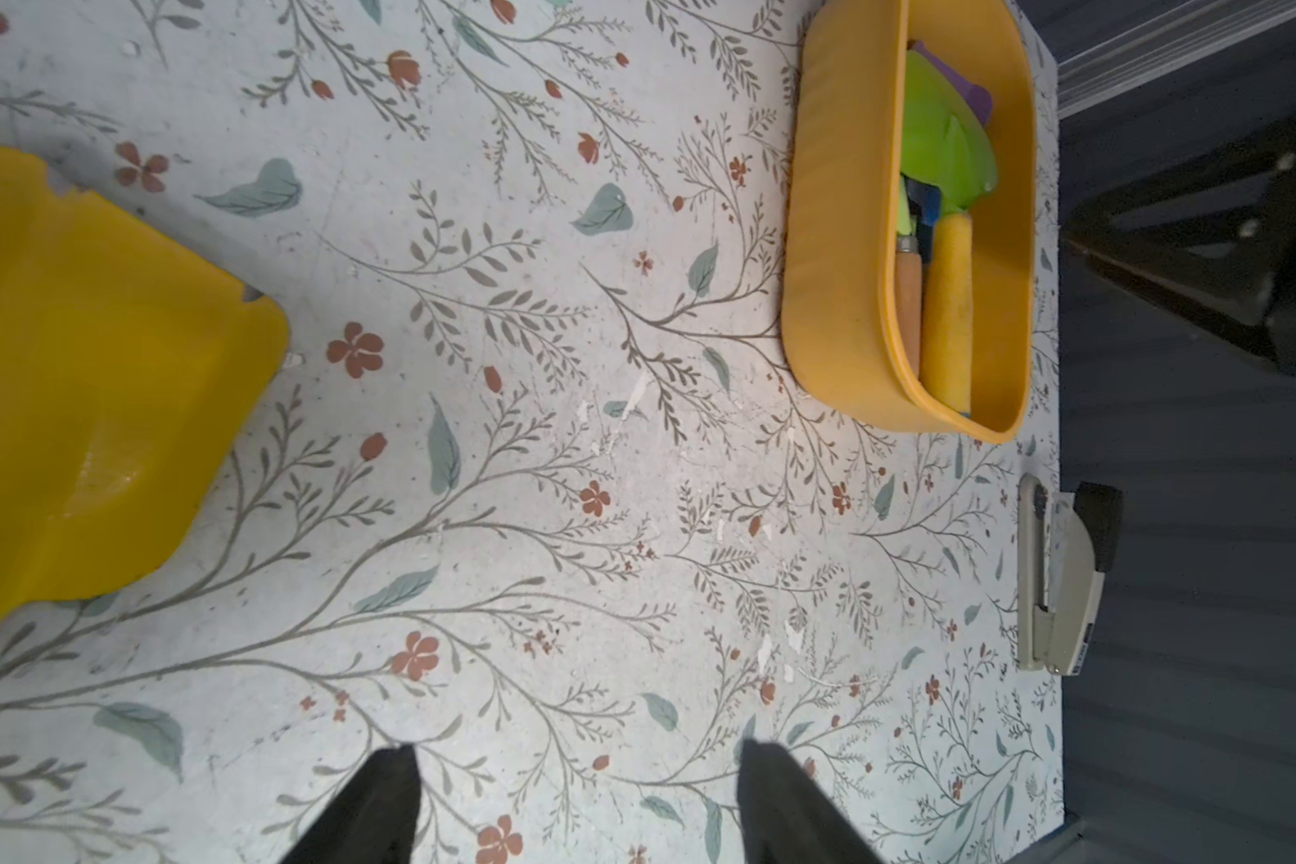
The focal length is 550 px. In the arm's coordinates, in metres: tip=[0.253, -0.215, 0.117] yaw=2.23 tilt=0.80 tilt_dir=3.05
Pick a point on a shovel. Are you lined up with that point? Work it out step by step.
Shovel: at (51, 364)
Spot straight below the gripper: (392, 653)
Offset right in the image ≈ -0.083 m
Offset up in the image ≈ 0.076 m
Image right, in the arm's axes = (cos(yaw), sin(yaw)) = (cos(2.23), sin(2.23)) = (-0.612, 0.790)
Image up, in the arm's axes = (-sin(yaw), cos(yaw)) = (-0.790, -0.612)
Move = offset right * image right + offset up * image up = -0.083 * (-0.612, 0.790) + 0.076 * (-0.790, -0.612) = (-0.009, -0.112) m
Goal = tip + move = (0.253, -0.215) + (-0.009, -0.112) = (0.244, -0.327) m
Length of the move = sqrt((-0.009)^2 + (-0.112)^2) = 0.112 m
Lined up (within 0.02 m)? 0.112 >= 0.02, so no
